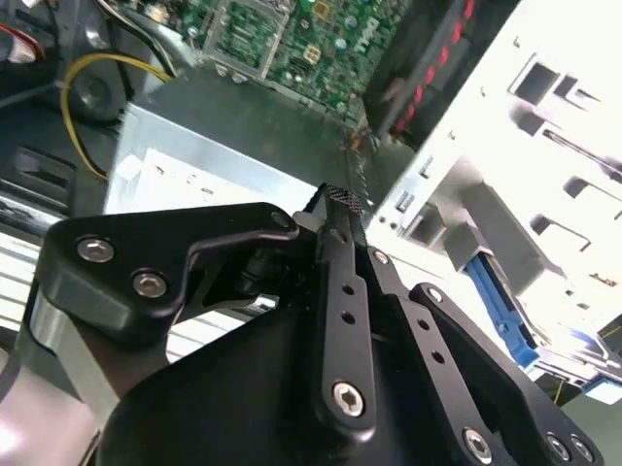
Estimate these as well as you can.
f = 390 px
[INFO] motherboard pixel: (293,39)
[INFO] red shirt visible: NO
